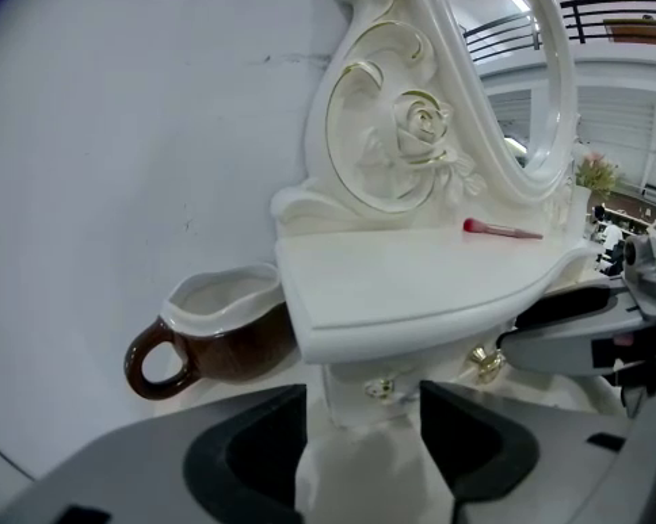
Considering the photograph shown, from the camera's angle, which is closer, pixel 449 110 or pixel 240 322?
pixel 240 322

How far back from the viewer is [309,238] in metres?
0.16

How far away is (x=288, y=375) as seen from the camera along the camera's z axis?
0.14 metres

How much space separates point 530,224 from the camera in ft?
0.89

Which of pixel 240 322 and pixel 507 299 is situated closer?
pixel 507 299

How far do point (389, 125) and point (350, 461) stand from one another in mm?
234

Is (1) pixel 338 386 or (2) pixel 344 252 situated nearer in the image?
(1) pixel 338 386

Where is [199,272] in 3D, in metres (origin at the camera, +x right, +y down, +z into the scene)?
(-0.114, 0.007, 0.172)

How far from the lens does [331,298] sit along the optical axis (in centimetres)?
7.5

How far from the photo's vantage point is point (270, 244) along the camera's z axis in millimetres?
192

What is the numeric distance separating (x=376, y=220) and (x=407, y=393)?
0.14m

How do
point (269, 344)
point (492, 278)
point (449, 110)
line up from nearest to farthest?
1. point (492, 278)
2. point (269, 344)
3. point (449, 110)

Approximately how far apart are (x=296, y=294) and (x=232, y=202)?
13.5cm

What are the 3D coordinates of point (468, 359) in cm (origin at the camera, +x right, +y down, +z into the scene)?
(9.3, 6.5, 10.6)

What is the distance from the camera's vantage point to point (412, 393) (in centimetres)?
9.1

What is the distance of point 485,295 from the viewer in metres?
0.07

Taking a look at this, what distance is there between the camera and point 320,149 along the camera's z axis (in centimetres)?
14.9

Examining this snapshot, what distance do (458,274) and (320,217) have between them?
112mm

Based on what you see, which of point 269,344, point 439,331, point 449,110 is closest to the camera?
point 439,331

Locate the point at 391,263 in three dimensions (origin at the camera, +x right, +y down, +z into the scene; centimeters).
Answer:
(3.7, 0.0, 11.6)

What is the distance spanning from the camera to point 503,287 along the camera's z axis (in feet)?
0.25

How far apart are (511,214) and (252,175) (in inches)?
14.10

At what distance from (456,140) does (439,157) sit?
0.06 metres
